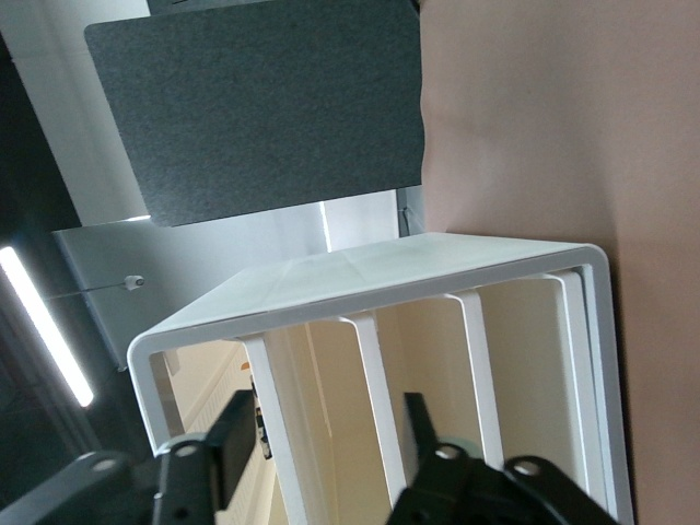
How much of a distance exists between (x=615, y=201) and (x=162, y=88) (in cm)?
267.5

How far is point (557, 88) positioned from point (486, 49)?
0.12 m

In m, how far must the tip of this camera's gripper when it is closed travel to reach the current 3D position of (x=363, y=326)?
0.09

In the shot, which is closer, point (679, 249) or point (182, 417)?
point (679, 249)

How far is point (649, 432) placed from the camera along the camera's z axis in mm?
256

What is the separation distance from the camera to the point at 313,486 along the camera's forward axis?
306 millimetres

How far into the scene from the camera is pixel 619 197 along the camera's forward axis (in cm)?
24.5

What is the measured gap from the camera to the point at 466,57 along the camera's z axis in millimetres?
424

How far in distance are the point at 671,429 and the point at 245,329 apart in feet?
0.81

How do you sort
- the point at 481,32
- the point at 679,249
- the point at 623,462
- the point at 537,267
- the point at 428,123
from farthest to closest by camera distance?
the point at 428,123 → the point at 481,32 → the point at 623,462 → the point at 537,267 → the point at 679,249

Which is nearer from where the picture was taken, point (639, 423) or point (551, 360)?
point (639, 423)

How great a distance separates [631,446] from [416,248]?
227 millimetres

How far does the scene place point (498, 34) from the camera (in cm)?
35.4

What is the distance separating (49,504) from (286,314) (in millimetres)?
155

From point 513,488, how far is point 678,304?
17.6 cm

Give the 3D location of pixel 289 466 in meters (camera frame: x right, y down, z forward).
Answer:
(-0.040, 0.123, 0.260)

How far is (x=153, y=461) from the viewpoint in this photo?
4.77 inches

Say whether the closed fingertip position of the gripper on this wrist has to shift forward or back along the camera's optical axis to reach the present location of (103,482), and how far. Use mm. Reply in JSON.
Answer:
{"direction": "back", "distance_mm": 64}

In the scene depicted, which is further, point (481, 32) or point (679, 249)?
point (481, 32)

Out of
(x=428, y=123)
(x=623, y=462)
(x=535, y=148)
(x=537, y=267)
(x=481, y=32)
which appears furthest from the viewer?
(x=428, y=123)

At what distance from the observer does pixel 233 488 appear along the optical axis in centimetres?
13.2

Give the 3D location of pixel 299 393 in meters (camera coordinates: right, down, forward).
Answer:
(-0.046, 0.107, 0.359)

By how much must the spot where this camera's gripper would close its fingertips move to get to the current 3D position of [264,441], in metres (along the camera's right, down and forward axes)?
(-0.056, 0.067, 0.150)

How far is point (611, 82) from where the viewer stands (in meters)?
0.24

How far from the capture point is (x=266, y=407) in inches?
10.04

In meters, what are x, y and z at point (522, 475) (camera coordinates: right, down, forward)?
(0.041, 0.051, 0.103)

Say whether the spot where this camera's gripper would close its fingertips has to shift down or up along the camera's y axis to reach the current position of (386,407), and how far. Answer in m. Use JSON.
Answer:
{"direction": "down", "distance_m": 0.024}
